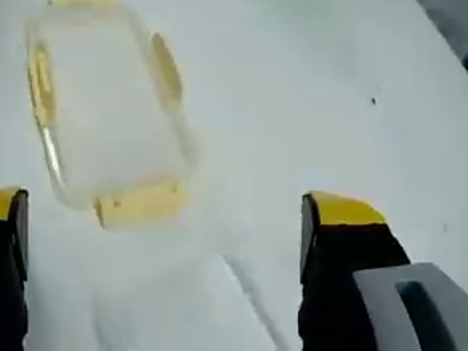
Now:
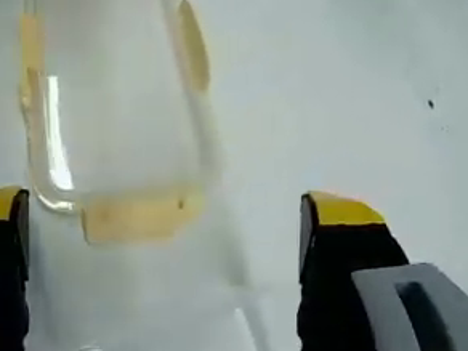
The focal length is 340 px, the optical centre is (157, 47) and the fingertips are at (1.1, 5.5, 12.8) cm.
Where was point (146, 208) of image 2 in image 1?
[147, 194]
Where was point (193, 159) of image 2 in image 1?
[178, 156]
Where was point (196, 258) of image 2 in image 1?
[191, 233]
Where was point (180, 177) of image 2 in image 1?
[169, 169]
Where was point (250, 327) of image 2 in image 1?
[244, 286]
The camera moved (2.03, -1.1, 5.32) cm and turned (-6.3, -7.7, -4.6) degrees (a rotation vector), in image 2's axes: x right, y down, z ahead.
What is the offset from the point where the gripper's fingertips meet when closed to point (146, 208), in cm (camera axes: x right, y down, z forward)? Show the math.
Match in image 1: (147, 194)
Lens distortion: significant, but it mostly cancels in the depth
Without the rotation = (147, 194) rotated by (6.3, 7.7, 4.6) degrees = (182, 152)
Disparity in y = 152 - 208 = -56 px
Pixels from centre = 152 - 47 = 105 px
Depth = (focal length × move down - pixels from centre × move ahead) / disparity = (340 × (-1.1) - 105 × 5.32) / (-56) = (-374 - 558.6) / (-56) = -932.6 / (-56) = 16.7 cm
Right of the camera ≈ -0.6 cm
Down from the camera ≈ 8.6 cm
Offset = (right, down, depth) - fingertips = (-0.6, 8.6, 16.7) - (1.1, 5.5, 12.8) = (-1.7, 3.1, 3.9) cm
Between the fingers? no
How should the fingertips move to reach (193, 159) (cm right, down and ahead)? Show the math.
Match in image 1: (178, 156)
Lens distortion: small
Without the rotation = (178, 156) rotated by (6.3, 7.7, 4.6) degrees = (216, 120)
Disparity in y = 120 - 159 = -39 px
Pixels from centre = 120 - 47 = 73 px
Depth = (focal length × move down - pixels from centre × move ahead) / disparity = (340 × (-1.1) - 73 × 5.32) / (-39) = (-374 - 388.36) / (-39) = -762.36 / (-39) = 19.5 cm
Right of the camera ≈ 2.2 cm
Down from the camera ≈ 6.7 cm
Offset = (right, down, depth) - fingertips = (2.2, 6.7, 19.5) - (1.1, 5.5, 12.8) = (1.1, 1.2, 6.7) cm
Between the fingers? no
